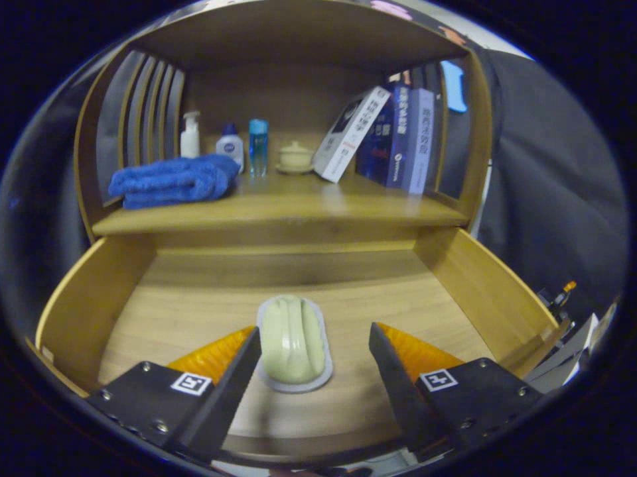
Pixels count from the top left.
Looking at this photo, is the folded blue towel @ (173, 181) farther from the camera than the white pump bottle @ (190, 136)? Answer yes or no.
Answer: No.
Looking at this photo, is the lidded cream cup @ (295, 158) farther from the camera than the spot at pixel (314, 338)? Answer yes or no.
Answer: Yes.
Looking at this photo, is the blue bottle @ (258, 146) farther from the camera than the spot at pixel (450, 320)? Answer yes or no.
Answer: Yes.
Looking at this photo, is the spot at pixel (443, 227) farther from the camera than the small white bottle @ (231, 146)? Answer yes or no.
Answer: No.
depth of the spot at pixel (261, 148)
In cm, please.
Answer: Maybe 40.4 cm.
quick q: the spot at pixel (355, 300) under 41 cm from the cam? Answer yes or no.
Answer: Yes.
